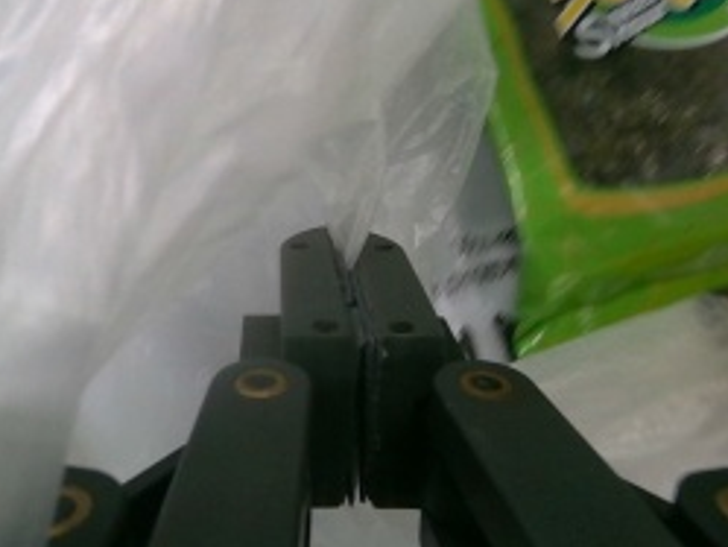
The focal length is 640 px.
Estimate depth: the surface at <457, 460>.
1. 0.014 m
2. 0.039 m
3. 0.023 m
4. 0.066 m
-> 4
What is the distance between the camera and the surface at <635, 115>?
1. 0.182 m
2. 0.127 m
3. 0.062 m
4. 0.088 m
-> 2
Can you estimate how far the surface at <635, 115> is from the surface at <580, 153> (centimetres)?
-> 1.5 cm
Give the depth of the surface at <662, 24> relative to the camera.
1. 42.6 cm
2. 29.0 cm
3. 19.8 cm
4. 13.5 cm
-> 4
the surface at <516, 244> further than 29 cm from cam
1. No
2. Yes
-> 1
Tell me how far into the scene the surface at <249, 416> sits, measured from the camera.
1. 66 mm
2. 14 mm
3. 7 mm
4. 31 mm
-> 1
